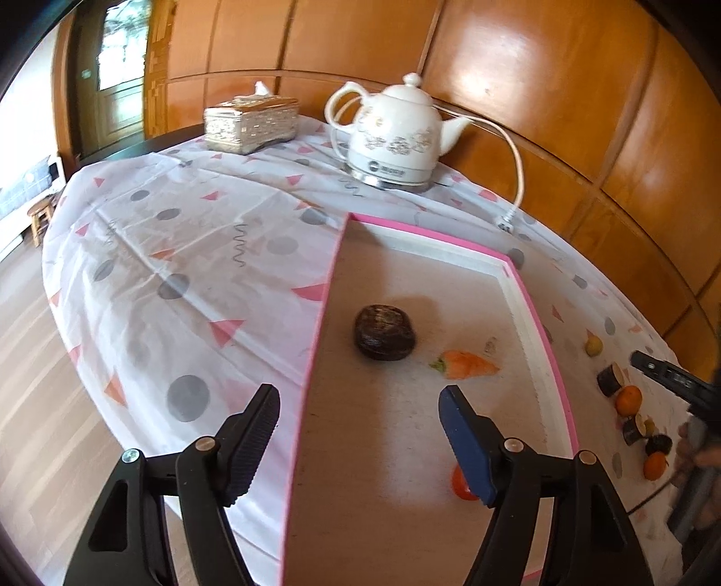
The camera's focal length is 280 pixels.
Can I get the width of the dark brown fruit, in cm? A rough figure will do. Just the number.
4
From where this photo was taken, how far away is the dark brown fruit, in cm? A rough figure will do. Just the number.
17
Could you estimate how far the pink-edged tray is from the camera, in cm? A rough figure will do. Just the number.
24
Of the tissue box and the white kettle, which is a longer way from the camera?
tissue box
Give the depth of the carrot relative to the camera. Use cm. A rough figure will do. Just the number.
18
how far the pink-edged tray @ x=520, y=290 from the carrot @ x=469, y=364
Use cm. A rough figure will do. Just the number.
12
